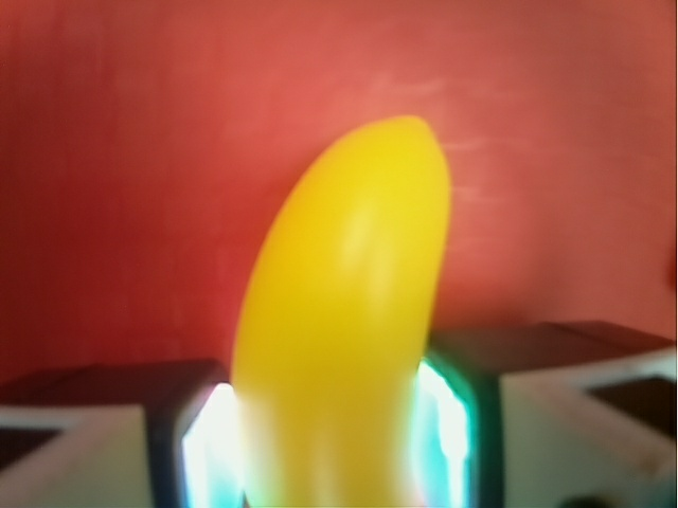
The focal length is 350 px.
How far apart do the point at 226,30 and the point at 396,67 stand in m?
0.032

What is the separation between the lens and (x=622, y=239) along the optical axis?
0.070 meters

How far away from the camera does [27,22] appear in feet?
0.188

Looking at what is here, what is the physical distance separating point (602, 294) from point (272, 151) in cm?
7.6

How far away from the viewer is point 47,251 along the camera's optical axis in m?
0.066

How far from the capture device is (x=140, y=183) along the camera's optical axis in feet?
0.211

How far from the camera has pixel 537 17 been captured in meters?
0.062

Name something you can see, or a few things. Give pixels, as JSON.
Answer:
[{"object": "banana", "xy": [350, 306]}]

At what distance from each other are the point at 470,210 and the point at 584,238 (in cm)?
2.6

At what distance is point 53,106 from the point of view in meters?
0.061

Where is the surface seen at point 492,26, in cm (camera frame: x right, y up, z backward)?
(3.2, 4.4, -6.2)

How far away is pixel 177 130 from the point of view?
0.207ft

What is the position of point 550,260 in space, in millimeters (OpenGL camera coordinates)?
(47, 0, -70)

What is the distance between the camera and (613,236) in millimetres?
70
